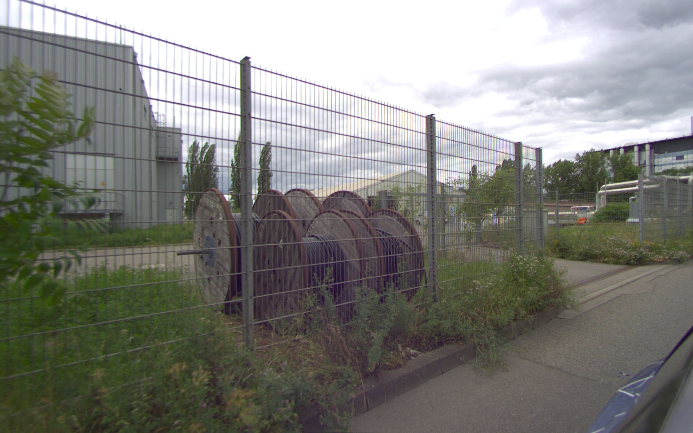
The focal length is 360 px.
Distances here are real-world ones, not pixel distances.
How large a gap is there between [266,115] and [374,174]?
133 cm

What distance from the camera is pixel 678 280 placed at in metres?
7.90

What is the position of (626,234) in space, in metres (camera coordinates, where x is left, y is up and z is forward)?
(-9.45, -0.72, 11.91)

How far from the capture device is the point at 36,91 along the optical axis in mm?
1617

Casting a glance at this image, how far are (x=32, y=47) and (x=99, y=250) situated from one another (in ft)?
3.83

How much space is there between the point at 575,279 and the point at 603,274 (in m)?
1.16

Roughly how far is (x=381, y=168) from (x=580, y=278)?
6780mm

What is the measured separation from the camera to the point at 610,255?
1093cm

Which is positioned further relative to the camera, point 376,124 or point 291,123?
point 376,124

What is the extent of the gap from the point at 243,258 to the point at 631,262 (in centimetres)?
1133

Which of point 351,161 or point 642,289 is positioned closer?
point 351,161

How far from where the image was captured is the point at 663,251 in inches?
427

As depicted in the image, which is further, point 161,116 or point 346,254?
point 346,254

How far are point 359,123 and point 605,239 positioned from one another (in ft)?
37.1

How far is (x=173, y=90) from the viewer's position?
2.43 metres

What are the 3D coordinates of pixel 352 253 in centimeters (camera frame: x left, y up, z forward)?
(-13, -47, 430)

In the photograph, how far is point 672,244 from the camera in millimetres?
11113

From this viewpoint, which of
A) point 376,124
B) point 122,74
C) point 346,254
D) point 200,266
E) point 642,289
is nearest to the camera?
point 122,74

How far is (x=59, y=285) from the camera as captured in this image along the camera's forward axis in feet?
17.8

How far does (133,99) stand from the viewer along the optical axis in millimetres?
2248

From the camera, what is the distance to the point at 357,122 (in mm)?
3535

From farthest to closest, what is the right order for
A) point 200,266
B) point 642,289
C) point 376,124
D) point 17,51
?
point 642,289
point 200,266
point 376,124
point 17,51

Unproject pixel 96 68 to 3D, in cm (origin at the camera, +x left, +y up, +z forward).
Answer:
(146, 83, 213)
